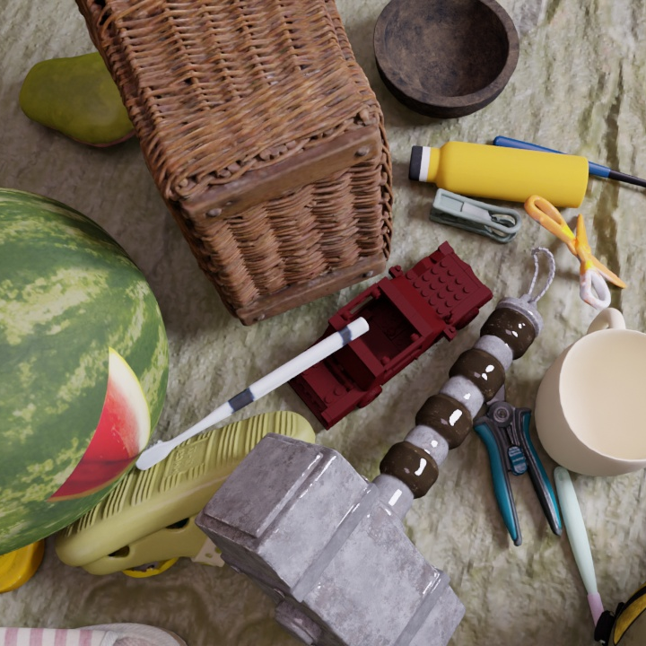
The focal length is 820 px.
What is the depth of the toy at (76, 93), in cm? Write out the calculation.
Opposite edges: (18, 101), (122, 101)
Actual size across the line of sight ≈ 8.6 cm
Size in the image = 122 - 18 = 104 px
Distance = focal length · actual size / size in the image = 820 · 8.6 / 104 = 67.8 cm
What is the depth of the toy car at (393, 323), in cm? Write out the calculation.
Opposite edges: (302, 402), (471, 267)
Actual size across the line of sight ≈ 16.5 cm
Size in the image = √((471 - 302)² + (402 - 267)²) = 216 px
Distance = focal length · actual size / size in the image = 820 · 16.5 / 216 = 62.6 cm
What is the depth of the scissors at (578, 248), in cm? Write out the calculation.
Opposite edges: (536, 195), (607, 307)
Actual size across the line of sight ≈ 10.4 cm
Size in the image = √((607 - 536)² + (307 - 195)²) = 133 px
Distance = focal length · actual size / size in the image = 820 · 10.4 / 133 = 64.1 cm
